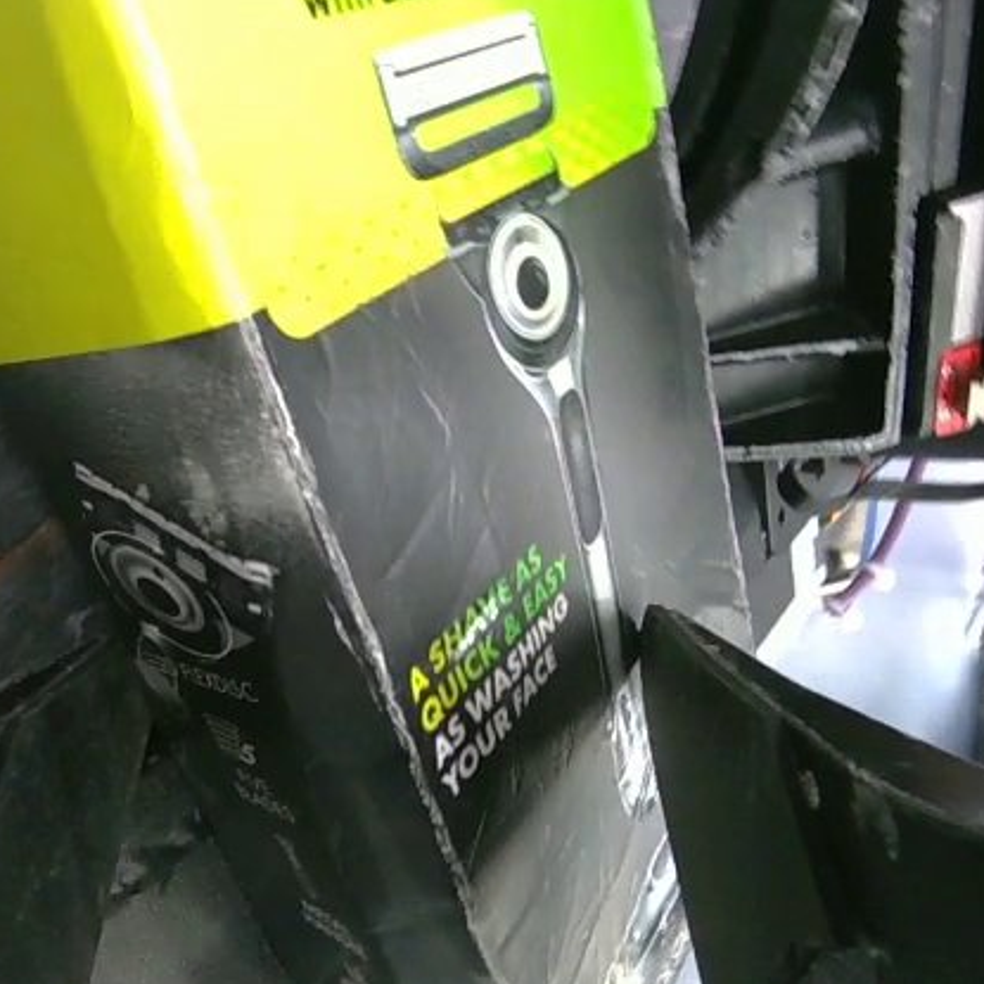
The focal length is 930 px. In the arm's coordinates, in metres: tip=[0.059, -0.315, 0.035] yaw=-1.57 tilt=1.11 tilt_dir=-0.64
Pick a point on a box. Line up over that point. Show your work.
Box: pixel (299, 243)
Going straight down, the gripper lands at: (393, 641)
Error right in the image ≈ -0.047 m
Error up in the image ≈ 0.051 m
Image right, in the arm's axes = (cos(yaw), sin(yaw)) = (cos(-1.57), sin(-1.57)) = (0.001, -1.000)
Image up, in the arm's axes = (-sin(yaw), cos(yaw)) = (1.000, 0.001)
Move = error right · image right + error up · image up = -0.047 · (0.001, -1.000) + 0.051 · (1.000, 0.001) = (0.051, 0.047) m
Goal = tip + move = (0.059, -0.315) + (0.051, 0.047) = (0.110, -0.268) m
Length of the move = √(0.051² + 0.047²) = 0.069 m
Already lined up (within 0.02 m)? 0.069 ≥ 0.02, so no
